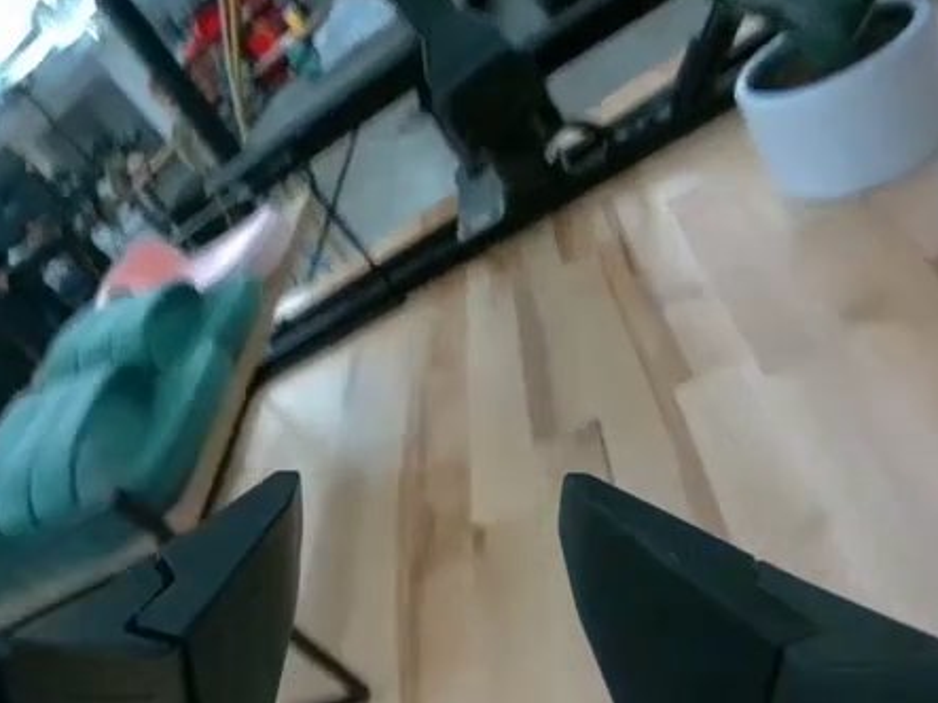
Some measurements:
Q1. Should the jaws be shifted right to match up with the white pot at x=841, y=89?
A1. Yes.

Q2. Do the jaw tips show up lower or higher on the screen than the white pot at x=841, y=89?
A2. Lower.

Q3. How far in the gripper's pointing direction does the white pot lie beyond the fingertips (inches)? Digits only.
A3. 11.8

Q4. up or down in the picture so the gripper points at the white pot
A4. up

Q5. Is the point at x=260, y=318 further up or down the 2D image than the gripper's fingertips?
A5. Up.

